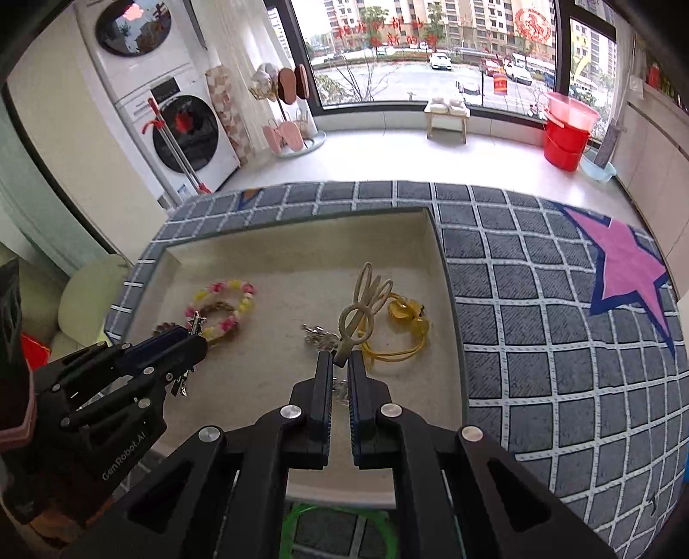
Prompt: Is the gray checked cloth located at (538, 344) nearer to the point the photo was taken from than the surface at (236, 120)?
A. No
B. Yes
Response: B

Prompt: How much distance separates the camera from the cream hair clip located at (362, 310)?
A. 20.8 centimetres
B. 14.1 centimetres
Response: B

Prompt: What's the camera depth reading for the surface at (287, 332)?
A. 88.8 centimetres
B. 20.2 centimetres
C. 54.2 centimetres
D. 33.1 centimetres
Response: B

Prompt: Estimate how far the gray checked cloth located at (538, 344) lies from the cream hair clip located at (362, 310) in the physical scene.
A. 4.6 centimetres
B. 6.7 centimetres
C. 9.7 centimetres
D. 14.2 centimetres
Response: D

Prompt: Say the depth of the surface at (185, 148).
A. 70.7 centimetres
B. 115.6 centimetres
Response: B

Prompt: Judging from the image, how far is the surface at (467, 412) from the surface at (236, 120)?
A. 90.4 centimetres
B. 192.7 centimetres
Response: B

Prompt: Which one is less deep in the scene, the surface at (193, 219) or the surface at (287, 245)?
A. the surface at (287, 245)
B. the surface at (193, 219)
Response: A

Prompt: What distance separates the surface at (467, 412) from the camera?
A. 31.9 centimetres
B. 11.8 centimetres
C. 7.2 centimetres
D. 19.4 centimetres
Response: B

